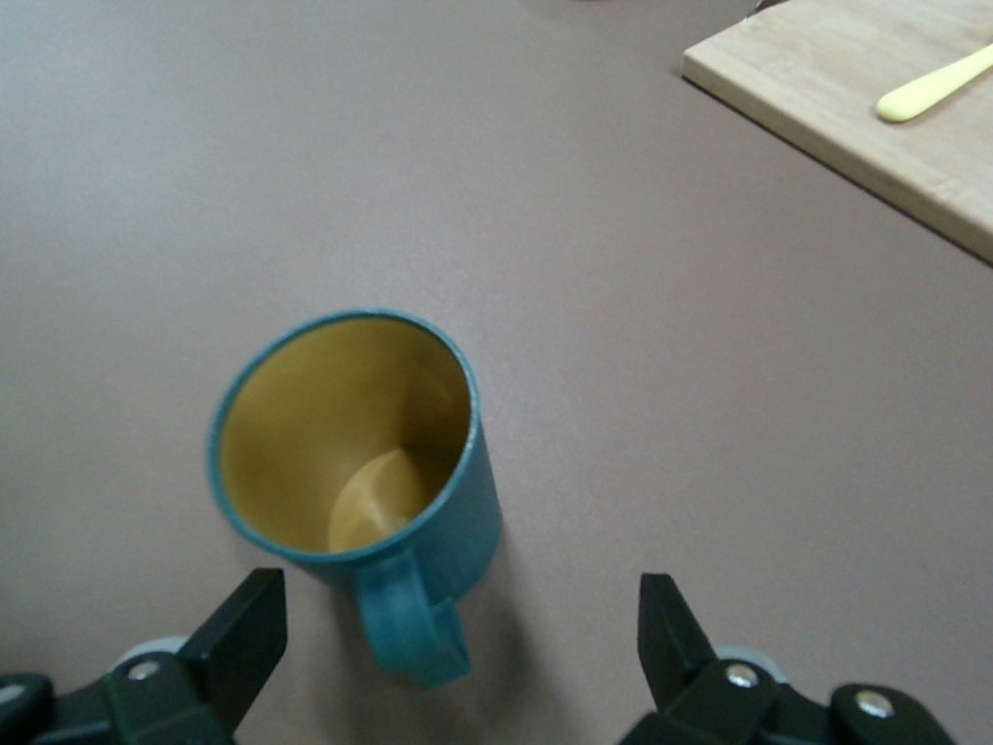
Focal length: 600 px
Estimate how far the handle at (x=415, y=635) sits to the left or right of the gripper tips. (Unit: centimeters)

Roughly 1.2 cm left for the handle at (x=415, y=635).

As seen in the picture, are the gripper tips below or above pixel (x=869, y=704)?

The gripper tips appear above pixel (x=869, y=704) in the picture.

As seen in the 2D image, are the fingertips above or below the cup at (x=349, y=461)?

In the 2D image, the fingertips are below the cup at (x=349, y=461).

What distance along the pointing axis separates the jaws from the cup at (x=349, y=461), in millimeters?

Estimated 98 mm.

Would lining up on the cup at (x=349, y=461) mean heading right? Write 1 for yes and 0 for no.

0

